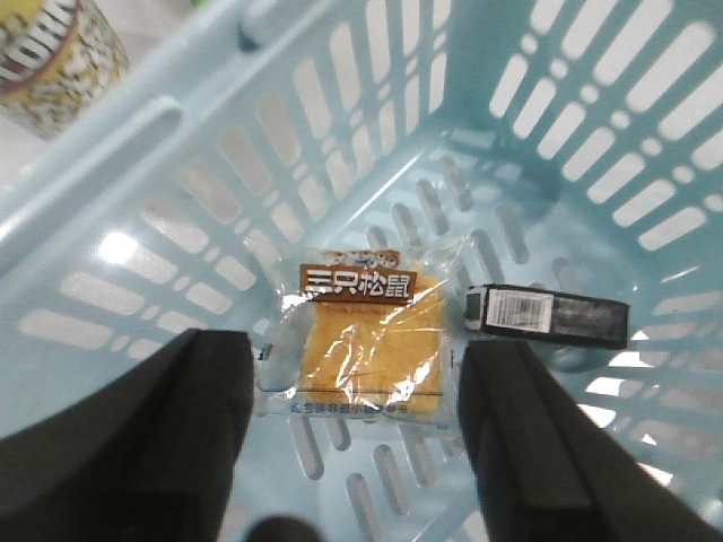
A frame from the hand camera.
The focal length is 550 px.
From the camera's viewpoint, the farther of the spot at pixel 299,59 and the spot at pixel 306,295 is the spot at pixel 306,295.
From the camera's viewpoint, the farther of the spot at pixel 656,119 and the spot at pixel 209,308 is the spot at pixel 209,308.
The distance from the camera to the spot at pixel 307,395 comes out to 0.280 m.
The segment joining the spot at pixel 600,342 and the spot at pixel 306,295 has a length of 0.147 m.
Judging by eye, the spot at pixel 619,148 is 0.279 m from the camera.
